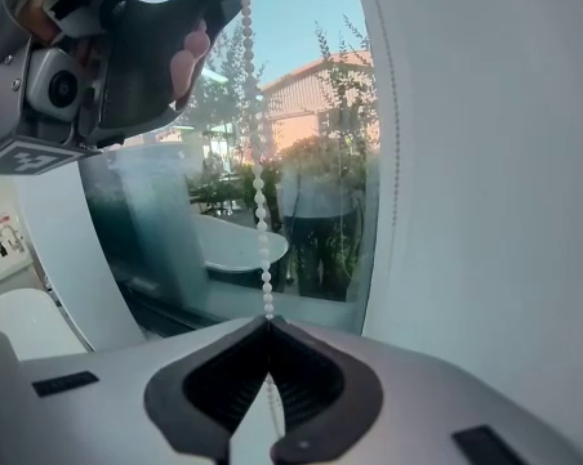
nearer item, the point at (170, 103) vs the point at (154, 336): the point at (170, 103)
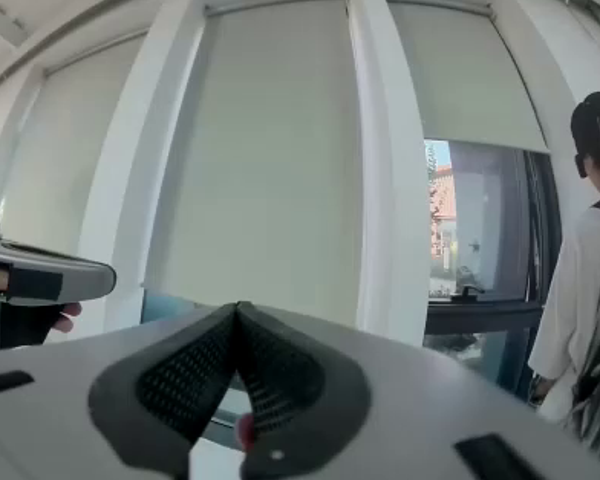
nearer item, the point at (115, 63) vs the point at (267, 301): the point at (267, 301)
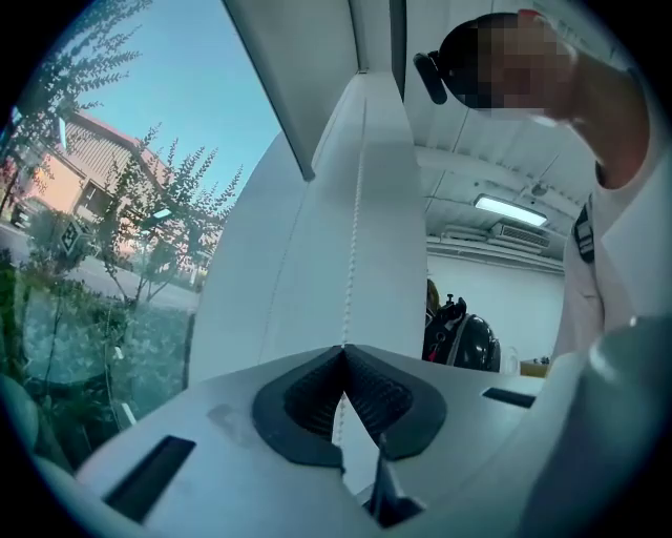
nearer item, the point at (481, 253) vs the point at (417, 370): the point at (417, 370)
